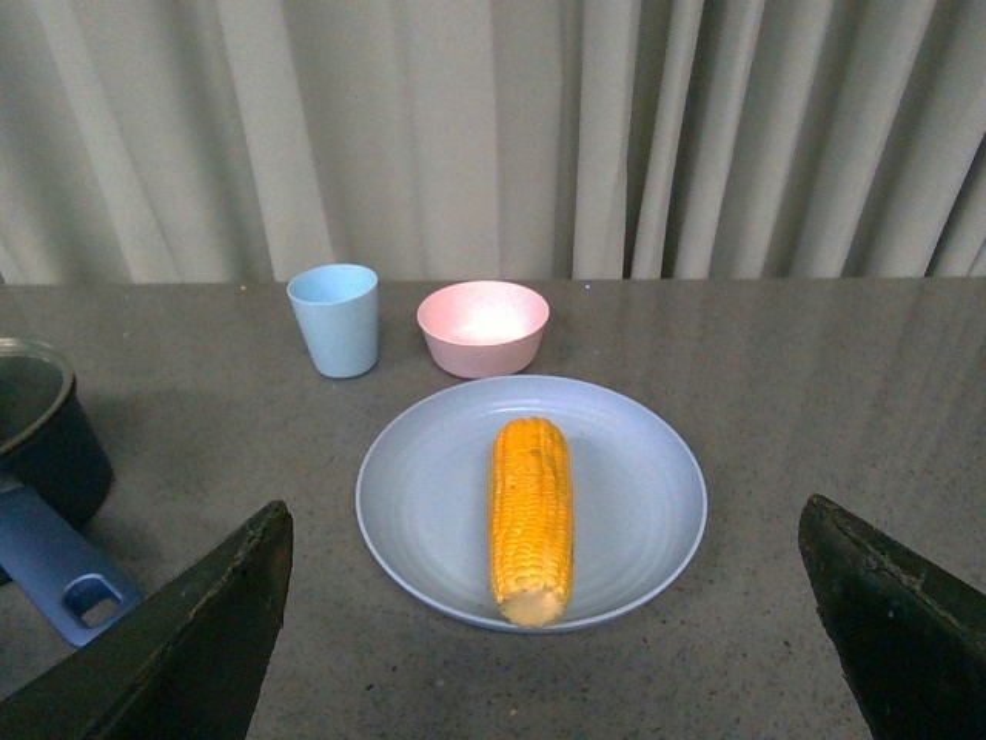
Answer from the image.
Robot, how far forward along the gripper's pointing direction is the pot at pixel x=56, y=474 from your fingertips? 22.1 cm
Left or right of the claw is the plate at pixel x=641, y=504? right
Lateral offset, tool tip to the pot? 28.2 cm to the left
How distant is the corn from the gripper fingertips? 24.8 cm
What's the depth of the plate in this frame? 40.8 cm
